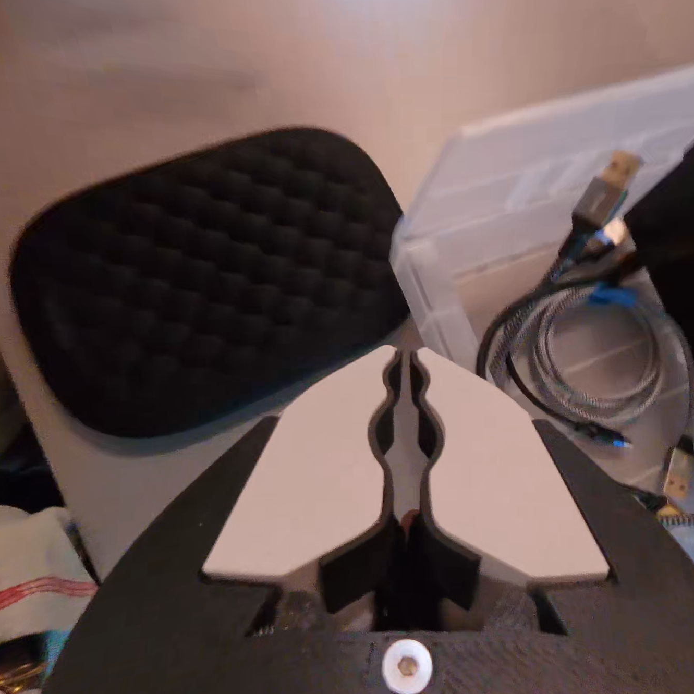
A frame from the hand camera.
Of point (61, 134) and point (186, 262), nearest the camera position is point (186, 262).
The z-distance from the camera to point (658, 430) is 8.3 inches.
Point (231, 395) appears at a camera distance of 8.0 inches.
The camera is separated from point (212, 446) by 8.3 inches.
Seen from the camera, point (534, 320) lies at a depth of 8.7 inches.
Point (105, 285) appears at a camera distance of 8.3 inches.
